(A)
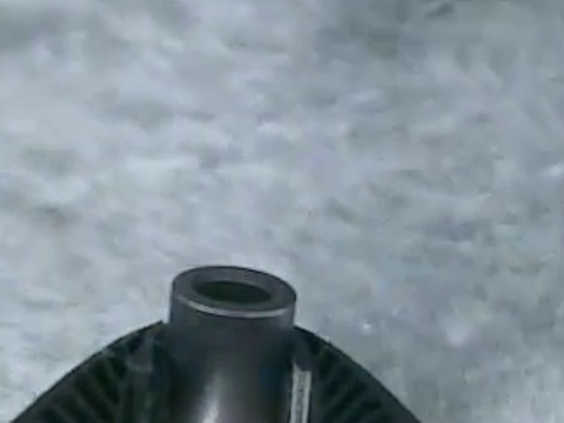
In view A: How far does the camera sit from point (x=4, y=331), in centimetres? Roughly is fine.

21

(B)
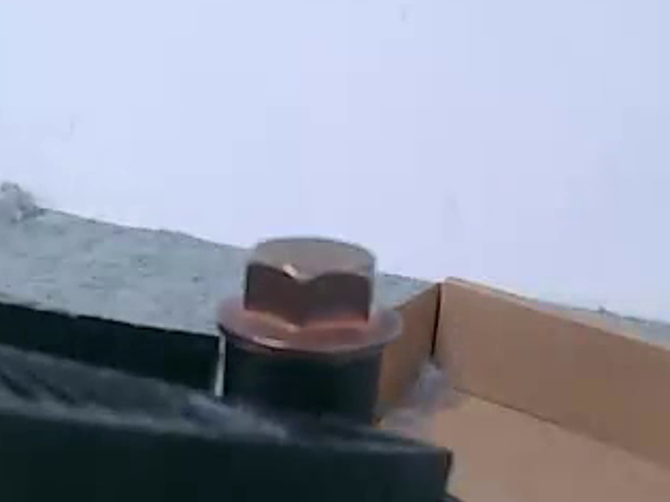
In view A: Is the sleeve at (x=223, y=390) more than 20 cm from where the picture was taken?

Nope.

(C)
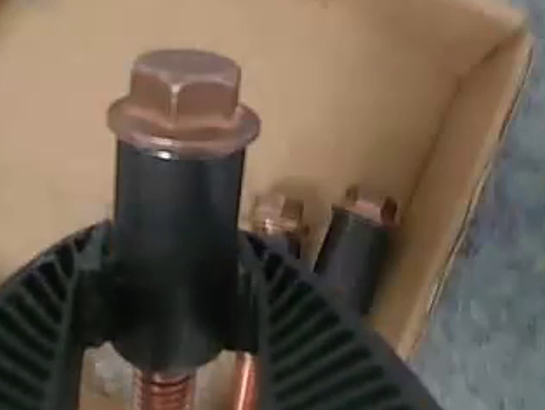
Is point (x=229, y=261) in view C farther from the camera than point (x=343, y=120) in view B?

Nope.

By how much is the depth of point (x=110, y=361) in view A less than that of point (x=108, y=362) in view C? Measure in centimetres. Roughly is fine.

12

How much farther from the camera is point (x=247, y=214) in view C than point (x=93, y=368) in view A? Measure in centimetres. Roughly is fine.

14

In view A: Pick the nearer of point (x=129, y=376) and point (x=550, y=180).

point (x=129, y=376)

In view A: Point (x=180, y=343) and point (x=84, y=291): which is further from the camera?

point (x=84, y=291)

